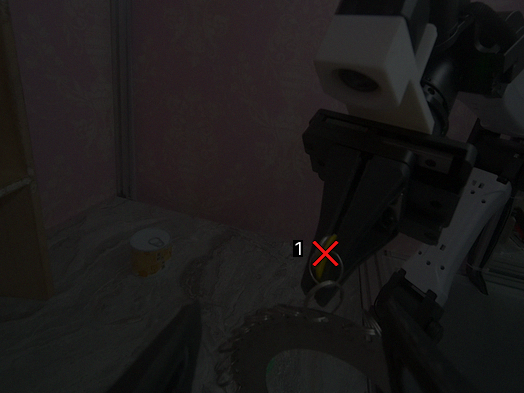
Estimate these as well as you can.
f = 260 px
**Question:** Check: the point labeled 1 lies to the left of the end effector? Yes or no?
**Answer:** No.

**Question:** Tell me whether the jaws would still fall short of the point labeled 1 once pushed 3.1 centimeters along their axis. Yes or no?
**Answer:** Yes.

